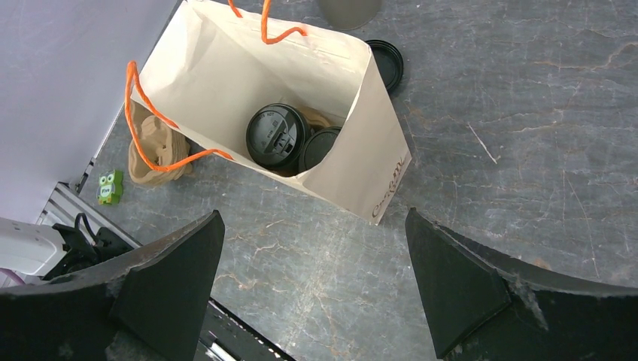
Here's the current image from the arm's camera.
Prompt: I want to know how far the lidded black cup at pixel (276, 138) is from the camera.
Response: 16.7 inches

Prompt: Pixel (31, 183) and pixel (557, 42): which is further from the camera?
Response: Pixel (31, 183)

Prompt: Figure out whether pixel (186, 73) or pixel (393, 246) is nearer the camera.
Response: Pixel (186, 73)

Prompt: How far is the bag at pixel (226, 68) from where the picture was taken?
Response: 15.1 inches

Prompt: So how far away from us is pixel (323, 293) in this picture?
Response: 18.7 inches

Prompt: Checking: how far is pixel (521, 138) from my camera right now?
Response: 16.8 inches

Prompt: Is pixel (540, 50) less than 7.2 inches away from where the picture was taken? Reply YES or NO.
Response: NO

